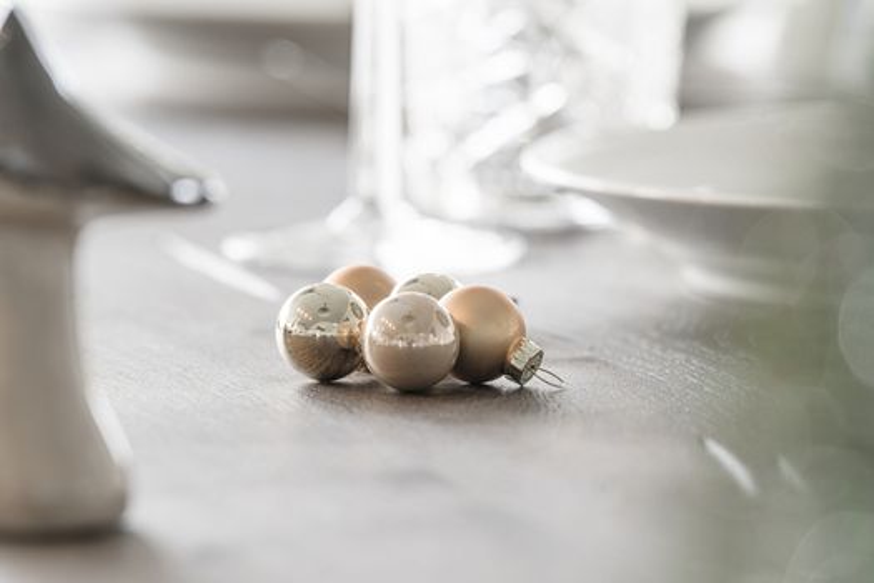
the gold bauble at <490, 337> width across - 1.9 cm
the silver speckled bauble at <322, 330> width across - 2.2 cm
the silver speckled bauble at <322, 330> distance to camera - 49.5 cm
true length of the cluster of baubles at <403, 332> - 5.9 cm
